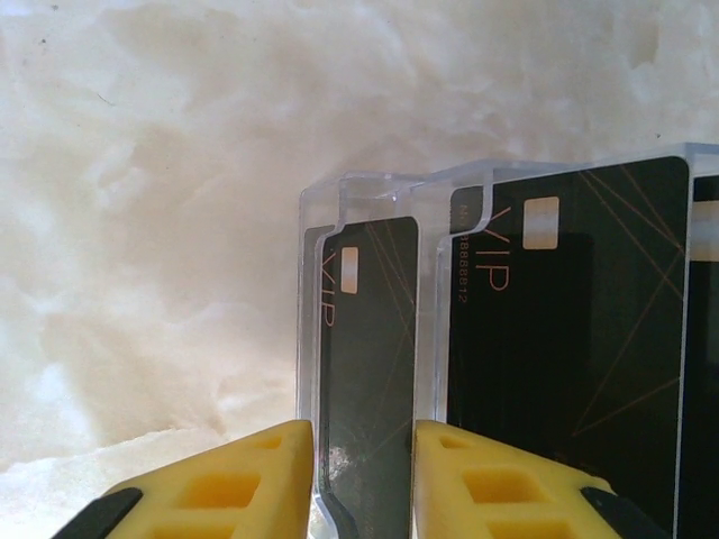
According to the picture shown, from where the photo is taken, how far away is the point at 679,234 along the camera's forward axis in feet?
0.235

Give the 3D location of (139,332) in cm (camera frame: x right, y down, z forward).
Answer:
(-6.1, 1.6, 12.1)

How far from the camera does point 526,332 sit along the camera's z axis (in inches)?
3.77

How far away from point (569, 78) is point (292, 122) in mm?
99

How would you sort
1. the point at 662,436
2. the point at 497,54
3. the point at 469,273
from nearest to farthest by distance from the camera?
the point at 662,436 → the point at 469,273 → the point at 497,54

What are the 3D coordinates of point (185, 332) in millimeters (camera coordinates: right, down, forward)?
(-49, 17, 124)

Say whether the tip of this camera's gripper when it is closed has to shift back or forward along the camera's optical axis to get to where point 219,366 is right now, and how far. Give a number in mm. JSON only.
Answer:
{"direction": "forward", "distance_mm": 34}

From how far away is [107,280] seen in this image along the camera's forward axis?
0.389 ft

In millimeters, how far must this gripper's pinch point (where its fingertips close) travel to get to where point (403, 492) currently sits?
14

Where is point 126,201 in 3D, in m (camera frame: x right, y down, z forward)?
(-0.063, -0.020, 0.119)

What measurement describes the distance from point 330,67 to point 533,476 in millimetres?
118

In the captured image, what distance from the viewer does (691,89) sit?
0.167 meters

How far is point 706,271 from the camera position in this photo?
0.074 m

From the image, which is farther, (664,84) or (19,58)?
(664,84)

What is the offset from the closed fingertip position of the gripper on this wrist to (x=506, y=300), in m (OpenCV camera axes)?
(0.033, -0.029, 0.007)

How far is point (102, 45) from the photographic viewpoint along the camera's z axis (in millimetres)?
116

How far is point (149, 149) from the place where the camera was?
12.0 centimetres

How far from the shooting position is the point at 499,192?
0.102 metres

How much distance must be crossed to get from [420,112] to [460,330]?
7.1 cm

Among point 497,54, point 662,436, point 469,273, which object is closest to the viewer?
point 662,436

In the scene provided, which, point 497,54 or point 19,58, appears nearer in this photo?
point 19,58

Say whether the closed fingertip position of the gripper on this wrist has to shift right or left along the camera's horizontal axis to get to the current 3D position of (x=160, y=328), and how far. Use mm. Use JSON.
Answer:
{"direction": "left", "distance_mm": 56}

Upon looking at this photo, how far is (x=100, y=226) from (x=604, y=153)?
0.544 ft

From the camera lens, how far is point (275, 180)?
129 millimetres

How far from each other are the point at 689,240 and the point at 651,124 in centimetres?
11.8

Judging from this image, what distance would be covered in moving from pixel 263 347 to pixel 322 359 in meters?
0.019

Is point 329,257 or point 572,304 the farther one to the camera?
point 329,257
